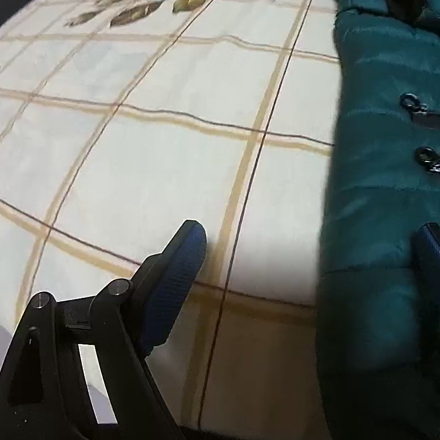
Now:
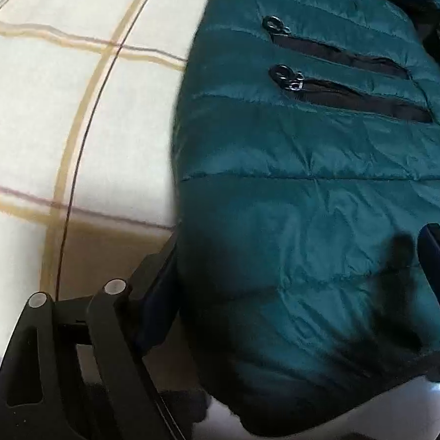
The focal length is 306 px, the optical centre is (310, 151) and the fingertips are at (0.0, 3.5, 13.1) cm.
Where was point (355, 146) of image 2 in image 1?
out of view
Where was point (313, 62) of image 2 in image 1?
out of view
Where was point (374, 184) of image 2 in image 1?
out of view
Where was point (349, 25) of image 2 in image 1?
out of view
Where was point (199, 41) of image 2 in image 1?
[343, 127]
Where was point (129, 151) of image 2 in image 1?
[283, 239]
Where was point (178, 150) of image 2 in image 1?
[331, 239]
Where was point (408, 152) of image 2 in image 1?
out of view
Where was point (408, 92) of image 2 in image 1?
out of view
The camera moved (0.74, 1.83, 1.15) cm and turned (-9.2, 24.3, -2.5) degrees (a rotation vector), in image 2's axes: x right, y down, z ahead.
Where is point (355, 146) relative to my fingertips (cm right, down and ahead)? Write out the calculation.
Same point in image 1: out of view, so can't triangulate
Estimated depth ~ 14.6 cm
Right of the camera = (x - centre x) * depth / focal length = (355 - 310) * 14.6 / 306 = 2.1 cm
Down from the camera = (y - centre y) * depth / focal length = (146 - 151) * 14.6 / 306 = -0.2 cm
Offset = (right, down, depth) - fingertips = (2.1, -0.2, 14.6) - (0.0, 3.5, 13.1) = (2.1, -3.7, 1.5) cm
Between the fingers? no
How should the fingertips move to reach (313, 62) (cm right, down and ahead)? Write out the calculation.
Same point in image 1: out of view, so can't triangulate
Estimated depth ~ 17.8 cm
Right of the camera = (x - centre x) * depth / focal length = (313 - 310) * 17.8 / 306 = 0.2 cm
Down from the camera = (y - centre y) * depth / focal length = (62 - 151) * 17.8 / 306 = -5.2 cm
Offset = (right, down, depth) - fingertips = (0.2, -5.2, 17.8) - (0.0, 3.5, 13.1) = (0.2, -8.7, 4.7) cm
Between the fingers? no
